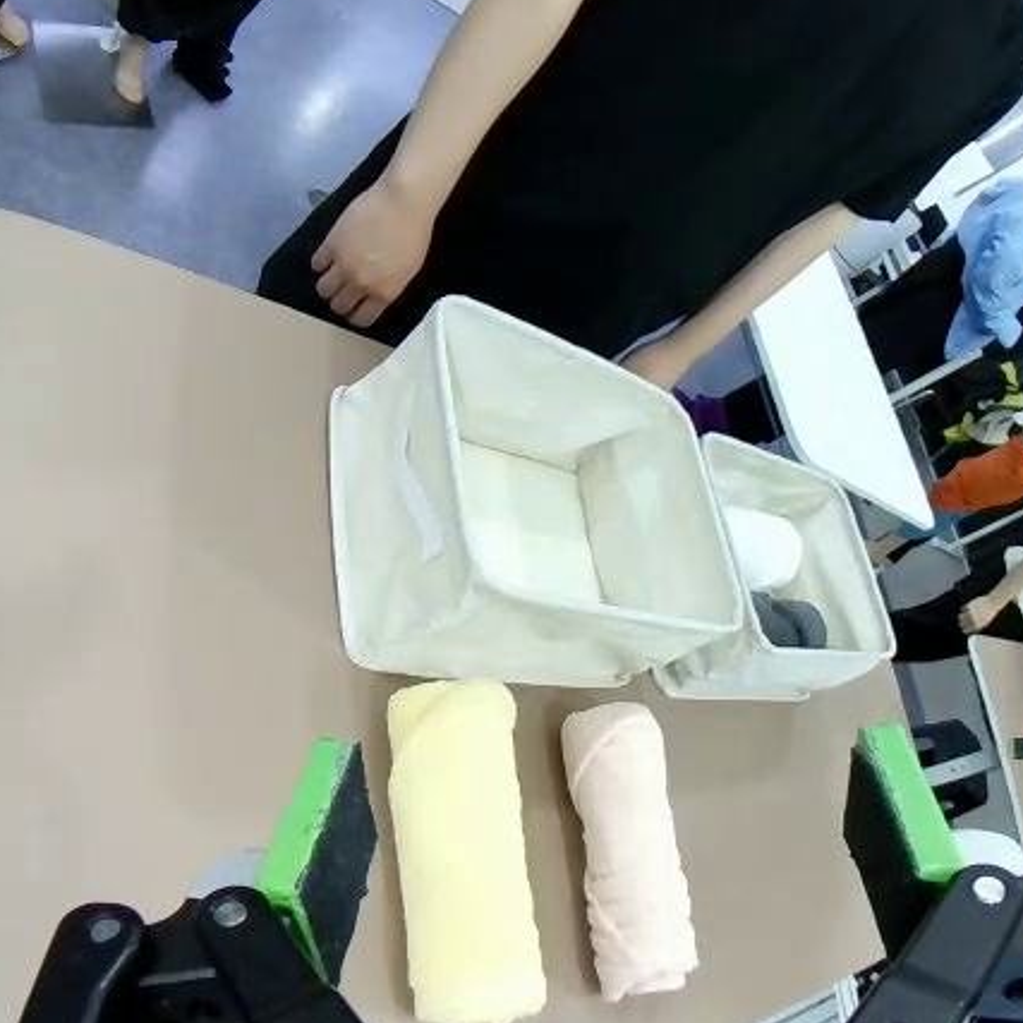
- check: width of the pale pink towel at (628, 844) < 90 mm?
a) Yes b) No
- a
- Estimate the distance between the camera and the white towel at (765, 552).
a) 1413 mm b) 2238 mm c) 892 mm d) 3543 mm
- c
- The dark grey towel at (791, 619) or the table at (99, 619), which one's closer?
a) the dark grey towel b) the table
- b
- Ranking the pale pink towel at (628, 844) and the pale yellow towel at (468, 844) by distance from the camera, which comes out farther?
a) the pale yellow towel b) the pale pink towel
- b
